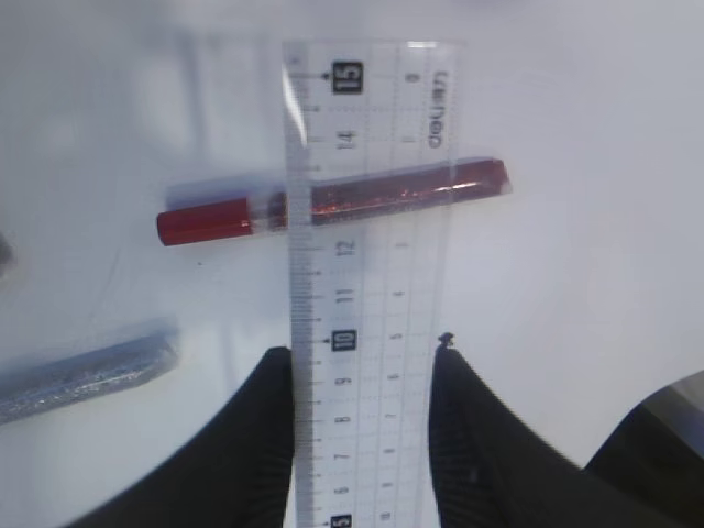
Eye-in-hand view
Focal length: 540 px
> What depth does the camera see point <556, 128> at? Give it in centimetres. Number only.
20.6
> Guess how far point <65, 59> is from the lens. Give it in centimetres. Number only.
18.7
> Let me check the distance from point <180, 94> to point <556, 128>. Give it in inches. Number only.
5.4
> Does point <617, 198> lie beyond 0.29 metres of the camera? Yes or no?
no
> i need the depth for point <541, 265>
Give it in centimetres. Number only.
21.6
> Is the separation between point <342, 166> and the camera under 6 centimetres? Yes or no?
no
